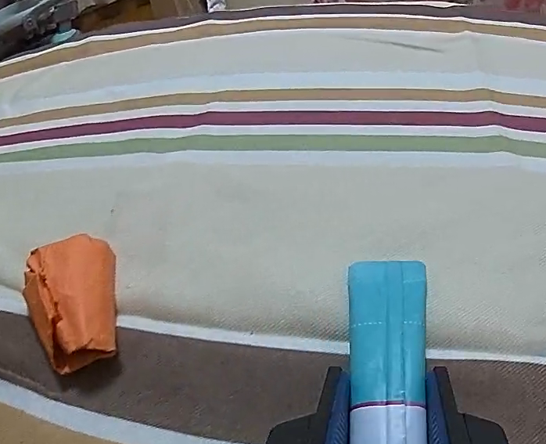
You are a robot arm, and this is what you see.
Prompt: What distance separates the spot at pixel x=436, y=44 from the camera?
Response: 260 millimeters.

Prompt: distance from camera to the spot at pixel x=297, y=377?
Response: 131 millimeters.

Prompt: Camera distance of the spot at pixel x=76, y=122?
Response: 270 millimeters.

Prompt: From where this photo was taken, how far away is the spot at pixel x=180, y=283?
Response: 164 millimeters.

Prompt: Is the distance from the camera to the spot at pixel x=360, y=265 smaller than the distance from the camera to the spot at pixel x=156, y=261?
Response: Yes.

